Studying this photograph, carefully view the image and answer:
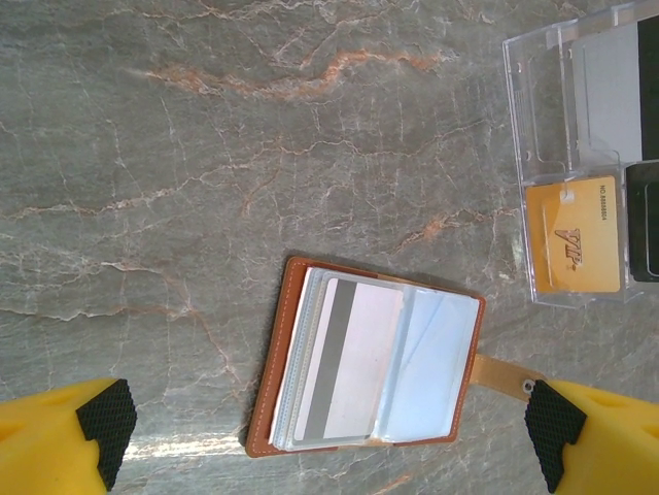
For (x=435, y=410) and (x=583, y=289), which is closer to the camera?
(x=435, y=410)

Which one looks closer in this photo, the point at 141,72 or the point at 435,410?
the point at 141,72

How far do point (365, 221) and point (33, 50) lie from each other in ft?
0.538

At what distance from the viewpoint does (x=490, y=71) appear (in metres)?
0.269

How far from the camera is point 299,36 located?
0.197 metres

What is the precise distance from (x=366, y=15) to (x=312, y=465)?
251mm

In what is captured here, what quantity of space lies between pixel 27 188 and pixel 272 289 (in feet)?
0.361

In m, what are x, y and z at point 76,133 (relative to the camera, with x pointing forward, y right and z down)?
(0.155, -0.096, -0.044)

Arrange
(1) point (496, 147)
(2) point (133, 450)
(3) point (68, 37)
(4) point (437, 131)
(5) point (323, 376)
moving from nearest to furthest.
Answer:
(3) point (68, 37) → (2) point (133, 450) → (5) point (323, 376) → (4) point (437, 131) → (1) point (496, 147)

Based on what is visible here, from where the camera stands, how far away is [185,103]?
0.572ft

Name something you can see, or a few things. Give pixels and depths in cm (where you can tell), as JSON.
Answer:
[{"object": "card holder", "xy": [309, 309], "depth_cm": 20.8}, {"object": "gold credit card", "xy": [574, 248], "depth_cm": 29.3}, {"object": "grey marbled table", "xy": [154, 186], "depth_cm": 17.2}, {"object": "grey-striped credit card", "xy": [350, 361], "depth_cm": 22.3}, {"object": "clear plastic case", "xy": [541, 124]}]

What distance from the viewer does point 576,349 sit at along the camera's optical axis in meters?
0.370

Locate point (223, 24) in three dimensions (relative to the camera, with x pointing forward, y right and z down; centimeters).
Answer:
(17.8, -4.5, -9.9)

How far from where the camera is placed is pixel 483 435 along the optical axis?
31.1 cm

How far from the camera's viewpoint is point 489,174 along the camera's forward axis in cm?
28.0

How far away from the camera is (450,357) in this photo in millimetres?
267

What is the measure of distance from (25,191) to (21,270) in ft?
0.098

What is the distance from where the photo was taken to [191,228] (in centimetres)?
18.1
